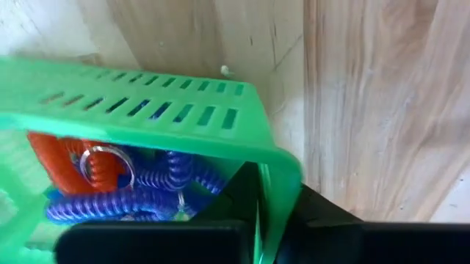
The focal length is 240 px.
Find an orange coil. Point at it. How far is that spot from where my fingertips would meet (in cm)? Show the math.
Where the fingertips would meet: pixel (258, 175), depth ≈ 11.0 cm
Orange coil: pixel (67, 179), depth ≈ 11.3 cm
Forward = object depth − fingertip depth = 11.3 − 11.0 = 0.3 cm
Right of the fingertips ≈ -9.1 cm
Down from the fingertips ≈ 0.3 cm
Straight-line distance = √(forward² + right² + down²) = √(0.3² + (-9.1)² + 0.3²) = 9.1 cm
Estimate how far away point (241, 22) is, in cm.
8.8
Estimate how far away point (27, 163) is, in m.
0.149
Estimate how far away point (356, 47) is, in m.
0.088
